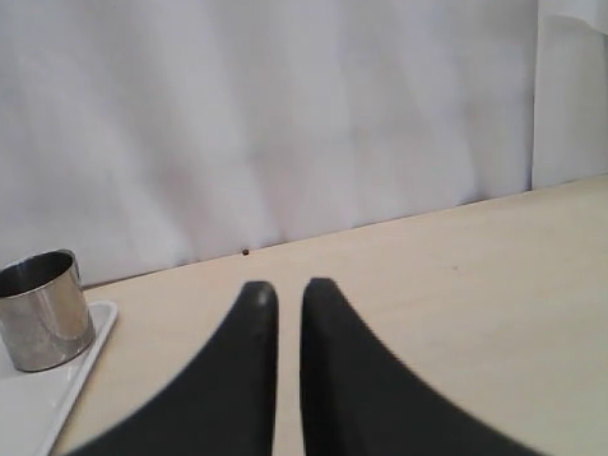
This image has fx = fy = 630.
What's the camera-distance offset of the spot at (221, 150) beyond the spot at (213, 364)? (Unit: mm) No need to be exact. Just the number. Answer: 607
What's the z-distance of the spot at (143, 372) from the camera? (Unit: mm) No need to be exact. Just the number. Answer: 557
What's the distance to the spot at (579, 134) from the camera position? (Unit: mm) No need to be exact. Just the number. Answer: 758
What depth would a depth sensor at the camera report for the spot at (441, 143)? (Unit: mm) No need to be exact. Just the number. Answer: 734
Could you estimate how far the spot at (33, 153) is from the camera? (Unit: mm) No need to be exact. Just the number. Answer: 656
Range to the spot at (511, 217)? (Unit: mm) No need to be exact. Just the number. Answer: 724
